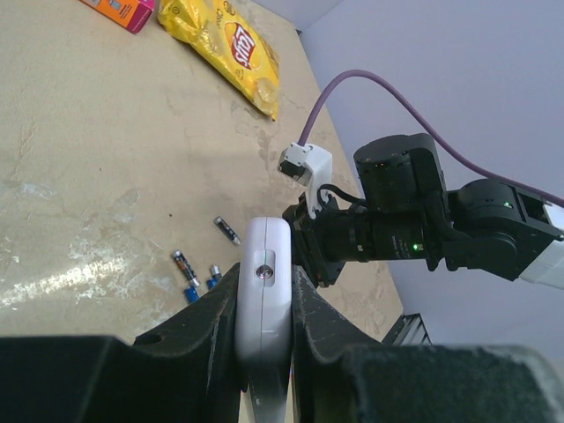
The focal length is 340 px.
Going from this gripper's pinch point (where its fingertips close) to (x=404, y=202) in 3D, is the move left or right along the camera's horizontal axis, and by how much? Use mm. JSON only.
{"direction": "right", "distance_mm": 110}

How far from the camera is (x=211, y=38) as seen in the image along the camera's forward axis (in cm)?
47.1

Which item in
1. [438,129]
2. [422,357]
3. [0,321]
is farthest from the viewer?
[438,129]

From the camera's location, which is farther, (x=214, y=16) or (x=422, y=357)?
(x=214, y=16)

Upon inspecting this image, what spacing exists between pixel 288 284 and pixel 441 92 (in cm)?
71.0

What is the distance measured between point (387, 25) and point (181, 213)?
633mm

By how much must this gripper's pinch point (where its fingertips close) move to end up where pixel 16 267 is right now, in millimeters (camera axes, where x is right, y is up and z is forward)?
(-189, -14, 98)

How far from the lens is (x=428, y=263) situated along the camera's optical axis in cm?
33.2

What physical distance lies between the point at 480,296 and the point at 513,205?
0.503 metres

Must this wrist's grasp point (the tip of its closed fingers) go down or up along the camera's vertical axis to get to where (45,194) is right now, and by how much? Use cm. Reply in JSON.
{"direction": "up", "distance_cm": 4.1}

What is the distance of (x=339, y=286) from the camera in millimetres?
579

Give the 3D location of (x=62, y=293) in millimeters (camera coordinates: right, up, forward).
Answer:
(-175, -61, 264)

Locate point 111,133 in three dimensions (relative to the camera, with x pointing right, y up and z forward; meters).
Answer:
(-0.176, 0.081, 0.340)

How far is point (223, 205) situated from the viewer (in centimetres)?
43.0

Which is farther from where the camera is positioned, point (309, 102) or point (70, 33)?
point (309, 102)

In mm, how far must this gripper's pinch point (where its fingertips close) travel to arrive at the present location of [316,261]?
225

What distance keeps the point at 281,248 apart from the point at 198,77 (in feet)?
1.399

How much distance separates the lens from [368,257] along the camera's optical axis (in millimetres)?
349

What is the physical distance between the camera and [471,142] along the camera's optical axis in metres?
0.668

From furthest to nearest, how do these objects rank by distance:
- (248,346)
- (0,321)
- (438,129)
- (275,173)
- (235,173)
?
(438,129) → (275,173) → (235,173) → (0,321) → (248,346)

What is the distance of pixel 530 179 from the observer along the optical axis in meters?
0.623

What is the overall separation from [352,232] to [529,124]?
490mm

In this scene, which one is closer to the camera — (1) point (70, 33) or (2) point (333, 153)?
(1) point (70, 33)

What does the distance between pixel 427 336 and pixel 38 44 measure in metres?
0.848

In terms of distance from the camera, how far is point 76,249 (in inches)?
11.08

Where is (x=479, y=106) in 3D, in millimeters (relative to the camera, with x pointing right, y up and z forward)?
(369, 207, 653)

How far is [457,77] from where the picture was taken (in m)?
0.668
